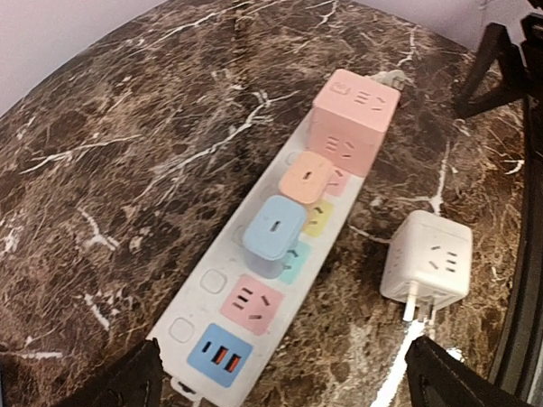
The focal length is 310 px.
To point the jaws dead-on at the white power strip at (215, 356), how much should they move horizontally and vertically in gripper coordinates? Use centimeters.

Left 4.6 cm, down 8.3 cm

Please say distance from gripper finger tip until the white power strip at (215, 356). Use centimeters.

11.2 cm

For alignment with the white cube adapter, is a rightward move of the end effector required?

Yes

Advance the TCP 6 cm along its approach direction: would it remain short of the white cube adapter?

Yes

